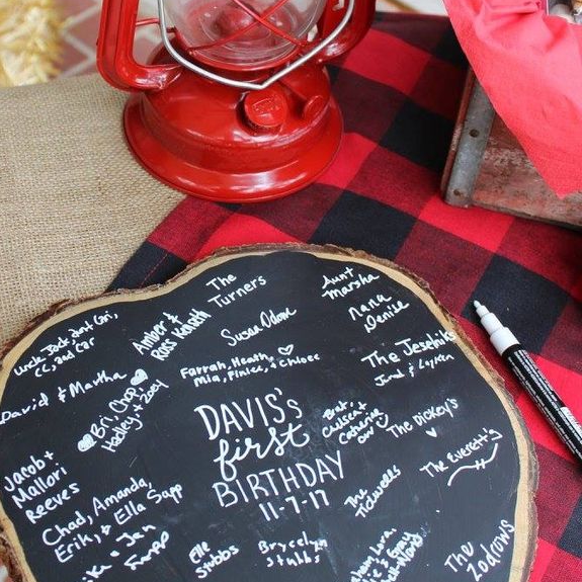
Measured point to point, the spot at (x=25, y=340) and the lantern metal base at (x=236, y=135) are 174 mm apart.
The lantern metal base is at a depth of 927 mm.
From the viewpoint of this photo, the spot at (x=246, y=326) is 868 mm away.
The 3D distance between the spot at (x=470, y=194) and the spot at (x=246, y=326) comes to 165 mm.
